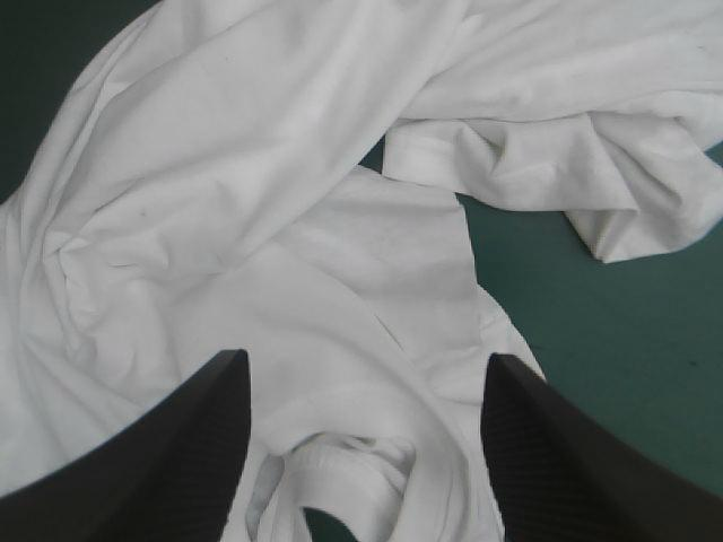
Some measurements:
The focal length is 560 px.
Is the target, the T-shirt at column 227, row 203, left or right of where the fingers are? Left
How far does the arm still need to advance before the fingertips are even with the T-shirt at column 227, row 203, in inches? Approx. 5.5 in
